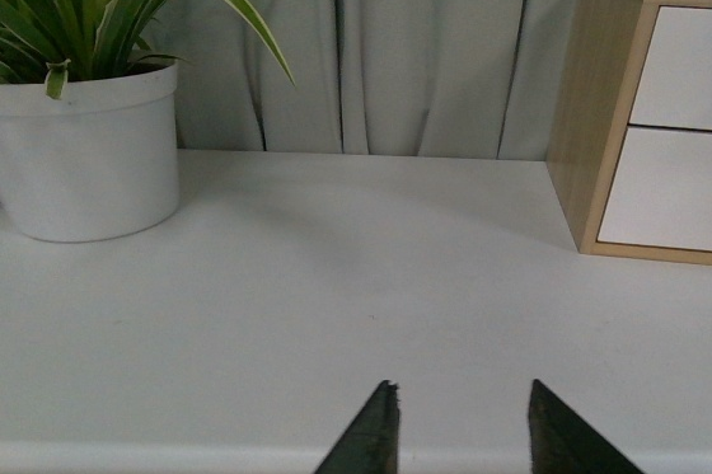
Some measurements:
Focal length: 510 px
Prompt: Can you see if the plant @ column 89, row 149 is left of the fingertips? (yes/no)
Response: yes

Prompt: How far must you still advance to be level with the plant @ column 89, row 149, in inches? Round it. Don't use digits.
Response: thirteen inches

